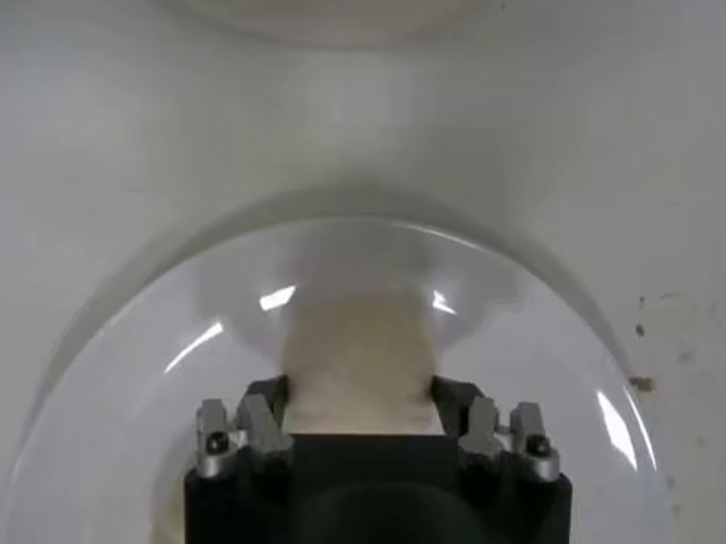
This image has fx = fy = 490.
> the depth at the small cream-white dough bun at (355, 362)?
Roughly 9.6 in.
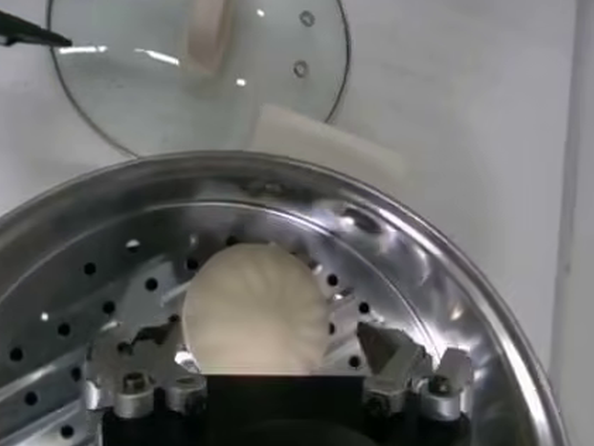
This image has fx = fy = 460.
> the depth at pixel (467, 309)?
Roughly 8.5 in.
